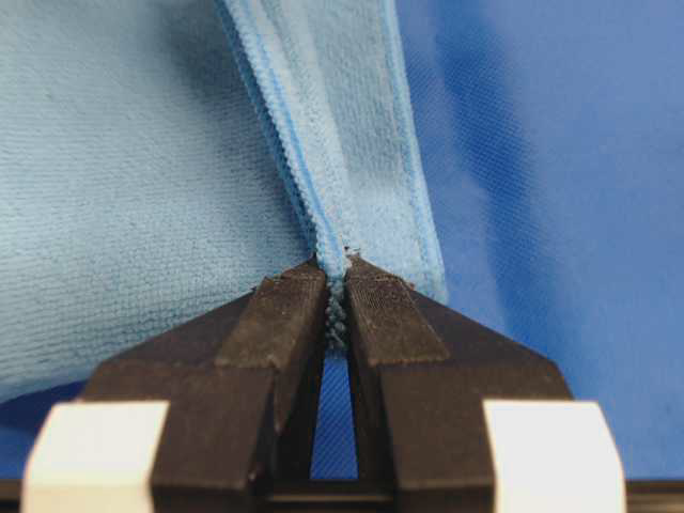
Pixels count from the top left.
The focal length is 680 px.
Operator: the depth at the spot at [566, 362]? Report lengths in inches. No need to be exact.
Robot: It's 7 inches away.
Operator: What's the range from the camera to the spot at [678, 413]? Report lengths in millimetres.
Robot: 180 millimetres from the camera.
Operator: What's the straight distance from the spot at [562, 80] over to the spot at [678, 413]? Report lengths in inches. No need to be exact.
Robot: Around 4 inches, point to point.
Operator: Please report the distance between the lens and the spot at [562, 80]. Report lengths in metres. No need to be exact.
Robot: Roughly 0.20 metres.
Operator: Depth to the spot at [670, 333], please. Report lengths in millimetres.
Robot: Depth: 185 millimetres.
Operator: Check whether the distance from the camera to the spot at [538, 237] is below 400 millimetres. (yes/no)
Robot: yes
